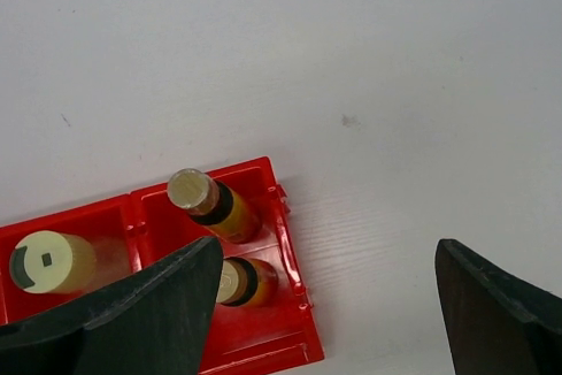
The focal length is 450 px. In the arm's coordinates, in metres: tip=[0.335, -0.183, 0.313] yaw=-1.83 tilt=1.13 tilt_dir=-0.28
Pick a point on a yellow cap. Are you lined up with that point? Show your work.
Yellow cap: at (52, 261)
Going straight down, the gripper lands at: (327, 285)
Gap right in the image ≈ -0.203 m
Gap up in the image ≈ 0.010 m
Image right, in the arm's axes = (cos(yaw), sin(yaw)) = (cos(-1.83), sin(-1.83)) = (-0.256, -0.967)
Image up, in the arm's axes = (-sin(yaw), cos(yaw)) = (0.967, -0.256)
Move = gap right · image right + gap up · image up = -0.203 · (-0.256, -0.967) + 0.010 · (0.967, -0.256) = (0.062, 0.194) m
Target = tip + move = (0.335, -0.183) + (0.062, 0.194) = (0.397, 0.011) m
Length of the move = √(0.062² + 0.194²) = 0.204 m
Lined up (within 0.02 m)? 0.204 ≥ 0.02, so no
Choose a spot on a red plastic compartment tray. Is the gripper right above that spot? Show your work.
Red plastic compartment tray: at (251, 342)
Going straight down, the gripper lands at: (327, 285)
Gap right in the image ≈ -0.071 m
Gap up in the image ≈ -0.053 m
Image right, in the arm's axes = (cos(yaw), sin(yaw)) = (cos(-1.83), sin(-1.83)) = (-0.256, -0.967)
Image up, in the arm's axes = (-sin(yaw), cos(yaw)) = (0.967, -0.256)
Move = gap right · image right + gap up · image up = -0.071 · (-0.256, -0.967) + (-0.053) · (0.967, -0.256) = (-0.033, 0.082) m
Target = tip + move = (0.335, -0.183) + (-0.033, 0.082) = (0.302, -0.101) m
Length of the move = √((-0.033)² + 0.082²) = 0.088 m
Lined up (within 0.02 m)? 0.088 ≥ 0.02, so no
